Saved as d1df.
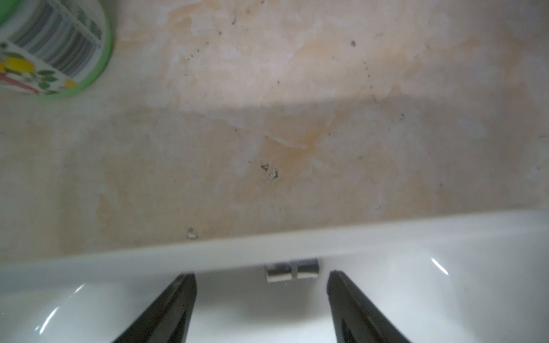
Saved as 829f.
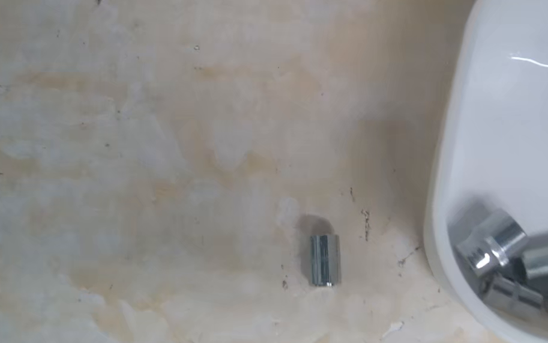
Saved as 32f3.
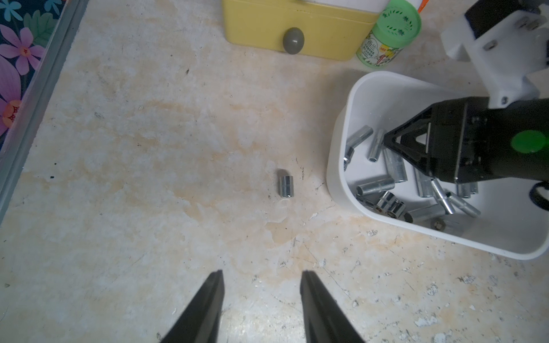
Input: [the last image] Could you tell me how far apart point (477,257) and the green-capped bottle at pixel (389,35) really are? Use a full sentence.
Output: In the real scene, point (477,257) and the green-capped bottle at pixel (389,35) are separated by 30.3 centimetres, point to point.
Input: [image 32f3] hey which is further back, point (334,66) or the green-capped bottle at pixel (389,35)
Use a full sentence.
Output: For point (334,66) versus the green-capped bottle at pixel (389,35), the deeper object is point (334,66).
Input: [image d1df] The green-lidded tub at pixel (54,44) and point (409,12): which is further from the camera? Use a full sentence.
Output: Of the green-lidded tub at pixel (54,44) and point (409,12), the one with the larger depth is point (409,12).
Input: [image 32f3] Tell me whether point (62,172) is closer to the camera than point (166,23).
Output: Yes.
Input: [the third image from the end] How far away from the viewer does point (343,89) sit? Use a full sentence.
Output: The distance between the camera and point (343,89) comes out to 11.4 centimetres.
